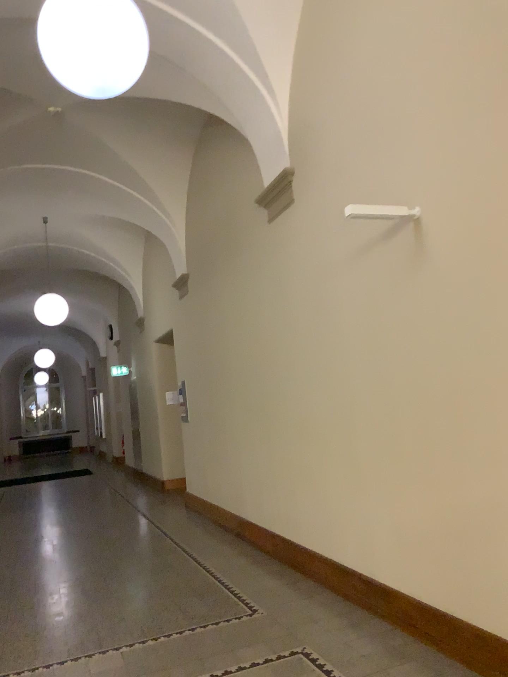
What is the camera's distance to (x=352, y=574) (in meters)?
3.94

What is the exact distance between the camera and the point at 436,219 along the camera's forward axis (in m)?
2.96

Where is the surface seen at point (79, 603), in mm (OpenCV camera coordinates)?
(-1346, 2110, 4359)

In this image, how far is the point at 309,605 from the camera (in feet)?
12.7

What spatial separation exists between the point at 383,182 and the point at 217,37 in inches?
80.7

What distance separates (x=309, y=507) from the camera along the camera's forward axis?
14.8ft

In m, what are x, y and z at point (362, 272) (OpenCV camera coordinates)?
(0.71, -0.38, 3.65)

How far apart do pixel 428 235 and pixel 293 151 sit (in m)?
1.83

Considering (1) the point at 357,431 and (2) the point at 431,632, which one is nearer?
(2) the point at 431,632

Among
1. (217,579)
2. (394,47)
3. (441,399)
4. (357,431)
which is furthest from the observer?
(217,579)

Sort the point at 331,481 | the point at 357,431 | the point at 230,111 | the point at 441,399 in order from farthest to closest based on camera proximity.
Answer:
the point at 230,111, the point at 331,481, the point at 357,431, the point at 441,399

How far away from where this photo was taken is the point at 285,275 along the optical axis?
4.73 metres

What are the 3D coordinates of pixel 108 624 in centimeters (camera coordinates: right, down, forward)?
(-100, 203, 390)

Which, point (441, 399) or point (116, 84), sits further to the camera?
point (441, 399)

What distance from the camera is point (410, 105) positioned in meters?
3.10

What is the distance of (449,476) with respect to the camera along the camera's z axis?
2977 millimetres

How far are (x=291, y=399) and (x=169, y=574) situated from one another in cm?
185

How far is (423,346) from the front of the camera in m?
3.12

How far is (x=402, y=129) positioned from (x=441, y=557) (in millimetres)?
2387

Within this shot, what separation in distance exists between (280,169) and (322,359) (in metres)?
1.67

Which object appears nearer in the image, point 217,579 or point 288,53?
point 288,53

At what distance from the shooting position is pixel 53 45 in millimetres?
2441

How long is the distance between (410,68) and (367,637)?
10.7 ft
